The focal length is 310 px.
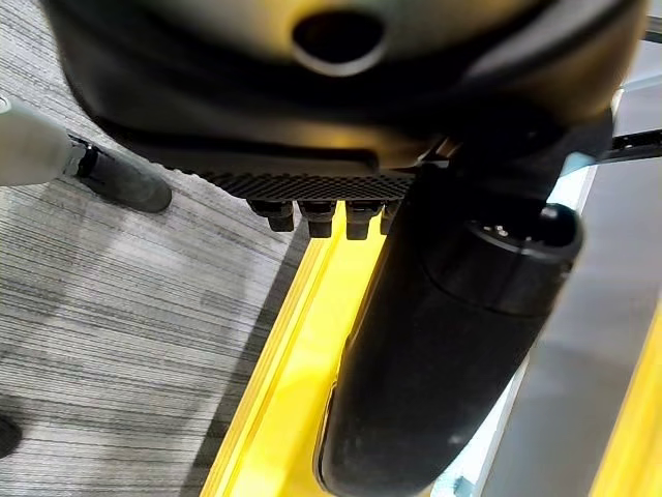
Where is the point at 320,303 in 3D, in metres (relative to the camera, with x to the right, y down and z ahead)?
(-0.034, 0.057, 0.421)

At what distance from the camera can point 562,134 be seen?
51 mm

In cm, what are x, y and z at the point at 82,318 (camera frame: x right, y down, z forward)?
(-38.8, 8.3, 46.0)

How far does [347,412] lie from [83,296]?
1.779ft

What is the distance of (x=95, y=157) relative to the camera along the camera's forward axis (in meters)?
0.421

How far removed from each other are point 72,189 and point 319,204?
471mm

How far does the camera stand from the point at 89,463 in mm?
481

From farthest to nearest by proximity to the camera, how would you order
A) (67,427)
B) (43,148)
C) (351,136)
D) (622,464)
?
(67,427) → (43,148) → (622,464) → (351,136)

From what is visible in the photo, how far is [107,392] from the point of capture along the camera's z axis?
48.3cm

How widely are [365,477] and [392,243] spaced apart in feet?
0.205

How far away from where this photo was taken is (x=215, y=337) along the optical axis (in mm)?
551

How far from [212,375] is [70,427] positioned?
0.668 feet

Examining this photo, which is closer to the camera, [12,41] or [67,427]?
[12,41]

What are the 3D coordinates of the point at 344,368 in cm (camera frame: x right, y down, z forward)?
(0.0, 2.6, 7.8)

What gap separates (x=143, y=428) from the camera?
0.511 metres

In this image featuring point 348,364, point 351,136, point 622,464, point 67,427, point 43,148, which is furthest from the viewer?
point 67,427

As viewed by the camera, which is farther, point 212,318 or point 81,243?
point 212,318

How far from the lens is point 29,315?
0.430 meters

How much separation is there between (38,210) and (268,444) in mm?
445

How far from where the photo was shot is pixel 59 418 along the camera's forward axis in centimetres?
45.7

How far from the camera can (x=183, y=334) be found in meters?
0.525

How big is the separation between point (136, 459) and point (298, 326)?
14.97 inches

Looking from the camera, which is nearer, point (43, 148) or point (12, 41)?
point (43, 148)
